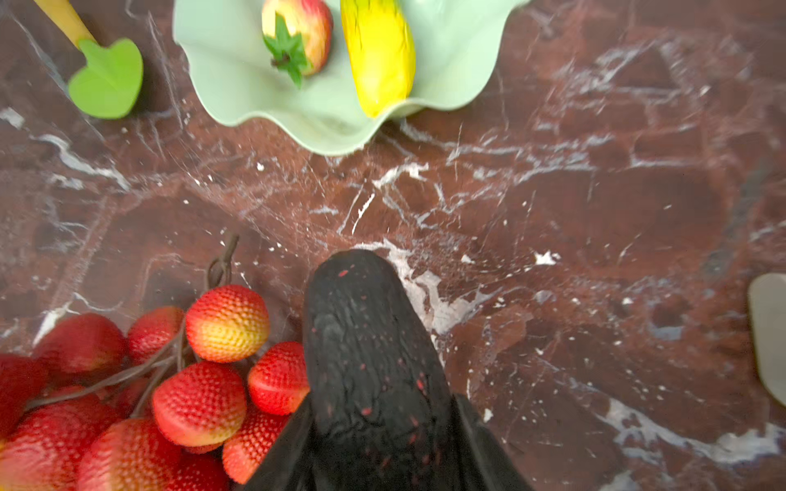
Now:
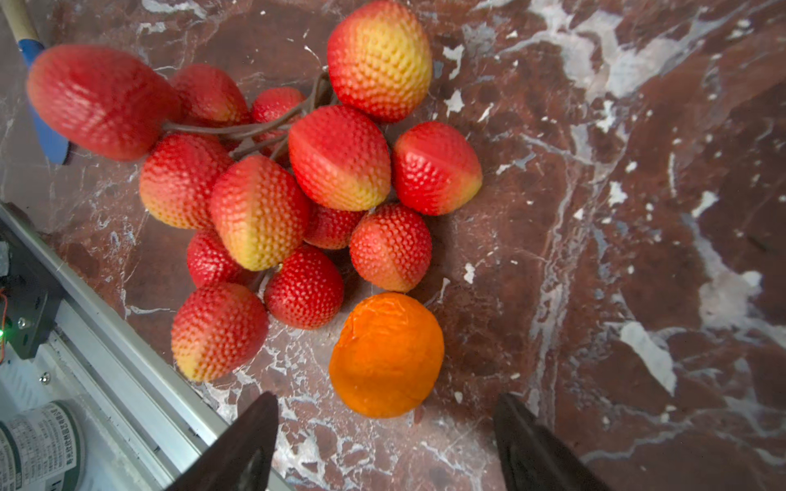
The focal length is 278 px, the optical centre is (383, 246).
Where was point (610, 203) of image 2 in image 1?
hidden
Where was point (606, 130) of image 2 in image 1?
hidden
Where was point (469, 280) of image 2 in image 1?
hidden
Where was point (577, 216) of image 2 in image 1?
hidden
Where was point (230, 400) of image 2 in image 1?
out of view
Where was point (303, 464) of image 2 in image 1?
out of view
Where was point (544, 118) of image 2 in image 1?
hidden
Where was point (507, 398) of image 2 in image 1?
on the gripper
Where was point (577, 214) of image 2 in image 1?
hidden
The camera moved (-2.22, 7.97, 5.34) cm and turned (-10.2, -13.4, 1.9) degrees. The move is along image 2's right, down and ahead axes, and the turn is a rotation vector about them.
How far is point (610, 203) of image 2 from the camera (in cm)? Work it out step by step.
In image 1: hidden, so can't triangulate
Estimated depth ~ 11.8 cm
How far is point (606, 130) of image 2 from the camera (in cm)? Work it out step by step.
In image 1: hidden, so can't triangulate
Estimated depth ~ 12.0 cm
